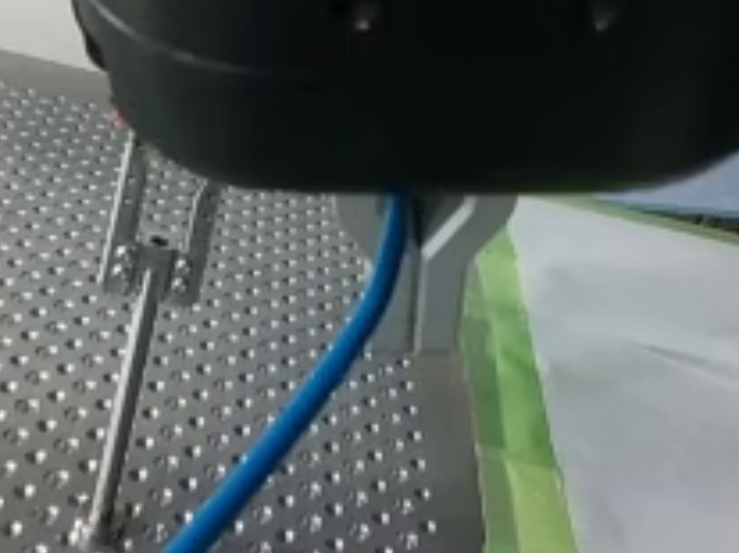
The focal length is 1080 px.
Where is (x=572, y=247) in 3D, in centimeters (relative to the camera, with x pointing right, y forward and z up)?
(14.1, 75.6, 2.0)

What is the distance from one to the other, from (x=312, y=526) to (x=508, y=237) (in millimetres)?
349

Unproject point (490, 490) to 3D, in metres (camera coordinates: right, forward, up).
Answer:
(0.054, 0.482, -0.095)

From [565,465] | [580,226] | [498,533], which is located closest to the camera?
[498,533]

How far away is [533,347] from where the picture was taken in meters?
0.61

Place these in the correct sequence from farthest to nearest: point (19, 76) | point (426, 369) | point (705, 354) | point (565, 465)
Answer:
point (19, 76)
point (705, 354)
point (426, 369)
point (565, 465)

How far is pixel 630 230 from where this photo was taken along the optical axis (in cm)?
81.3

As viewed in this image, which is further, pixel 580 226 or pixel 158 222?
pixel 580 226

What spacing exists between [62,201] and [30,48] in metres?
0.69

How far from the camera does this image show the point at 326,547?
1.381 ft

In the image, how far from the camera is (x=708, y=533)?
512 millimetres

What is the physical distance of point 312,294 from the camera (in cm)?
59.3

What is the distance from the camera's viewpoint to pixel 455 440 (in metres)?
0.51

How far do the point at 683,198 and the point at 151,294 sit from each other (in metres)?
0.63

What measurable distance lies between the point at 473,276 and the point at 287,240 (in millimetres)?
117

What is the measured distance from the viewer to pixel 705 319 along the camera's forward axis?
72.2 cm

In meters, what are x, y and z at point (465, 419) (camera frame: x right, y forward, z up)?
(0.047, 0.526, -0.069)

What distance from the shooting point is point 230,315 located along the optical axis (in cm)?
55.1

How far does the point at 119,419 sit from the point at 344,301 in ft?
0.78

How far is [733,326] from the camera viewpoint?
729mm

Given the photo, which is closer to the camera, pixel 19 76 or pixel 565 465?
pixel 565 465
